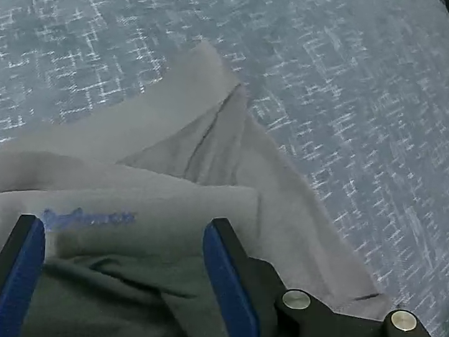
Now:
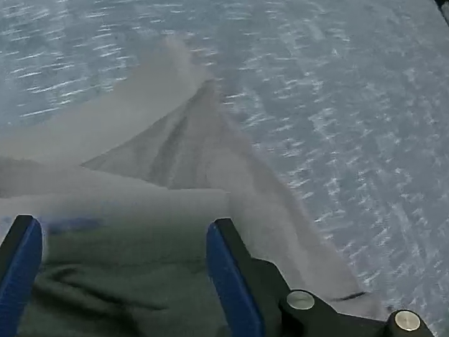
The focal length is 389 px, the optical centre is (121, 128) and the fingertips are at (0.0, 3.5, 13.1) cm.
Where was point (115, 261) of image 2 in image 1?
[148, 252]
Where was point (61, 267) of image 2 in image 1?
[99, 258]
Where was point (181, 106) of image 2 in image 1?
[214, 108]
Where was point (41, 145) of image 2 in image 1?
[78, 142]
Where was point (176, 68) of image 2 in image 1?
[210, 72]
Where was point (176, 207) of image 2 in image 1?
[205, 203]
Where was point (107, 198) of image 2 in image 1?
[140, 194]
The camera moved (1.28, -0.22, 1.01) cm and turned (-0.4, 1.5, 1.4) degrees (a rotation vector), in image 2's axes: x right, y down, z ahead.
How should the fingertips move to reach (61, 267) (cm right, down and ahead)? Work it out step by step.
Same point in image 1: (99, 258)
Lens distortion: too large to triangulate
Depth: about 15.3 cm
Right of the camera: about -2.5 cm
Down from the camera: about 5.8 cm
From the fingertips = (right, down, depth) - fingertips = (-2.5, 5.8, 15.3) - (0.0, 3.5, 13.1) = (-2.5, 2.3, 2.2) cm
Between the fingers? no
